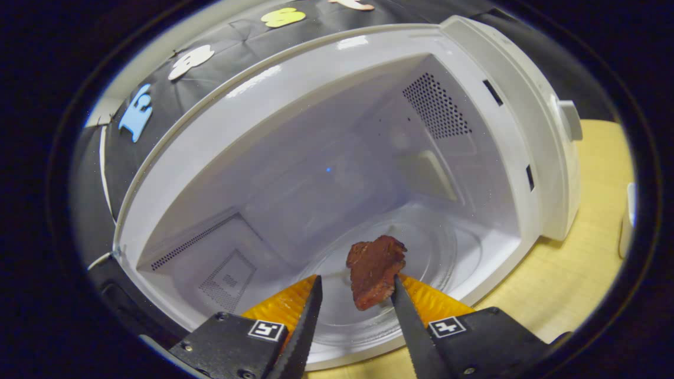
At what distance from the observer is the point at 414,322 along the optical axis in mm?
68

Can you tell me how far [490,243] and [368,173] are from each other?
24.6 centimetres

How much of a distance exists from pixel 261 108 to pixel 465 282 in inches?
7.56

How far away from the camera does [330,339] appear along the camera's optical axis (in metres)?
0.120

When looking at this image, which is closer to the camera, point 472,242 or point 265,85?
point 265,85

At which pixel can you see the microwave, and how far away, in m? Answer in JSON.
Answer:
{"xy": [344, 180], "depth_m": 0.337}

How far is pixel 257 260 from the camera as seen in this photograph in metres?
0.269

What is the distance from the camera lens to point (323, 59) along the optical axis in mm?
82

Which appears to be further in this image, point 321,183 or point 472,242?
point 321,183

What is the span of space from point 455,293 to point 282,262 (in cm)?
29.4

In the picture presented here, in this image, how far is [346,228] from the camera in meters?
0.345

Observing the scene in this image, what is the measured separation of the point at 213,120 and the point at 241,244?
24.8cm

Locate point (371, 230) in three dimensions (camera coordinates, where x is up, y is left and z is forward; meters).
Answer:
(-0.075, -0.056, 0.296)

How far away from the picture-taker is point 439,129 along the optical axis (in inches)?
5.39

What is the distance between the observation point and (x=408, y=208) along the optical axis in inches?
11.32

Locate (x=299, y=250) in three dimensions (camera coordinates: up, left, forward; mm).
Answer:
(-128, 72, 335)

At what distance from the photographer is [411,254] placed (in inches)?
7.41

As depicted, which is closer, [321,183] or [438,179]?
[438,179]

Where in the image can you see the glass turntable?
(439, 245)
